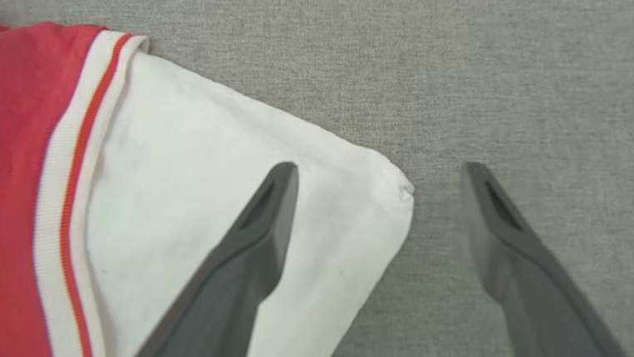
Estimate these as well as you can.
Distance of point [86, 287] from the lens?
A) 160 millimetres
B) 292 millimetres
A
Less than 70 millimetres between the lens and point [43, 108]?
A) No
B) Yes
A
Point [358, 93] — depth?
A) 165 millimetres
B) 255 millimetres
A
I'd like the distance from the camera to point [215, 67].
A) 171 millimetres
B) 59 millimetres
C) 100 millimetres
A
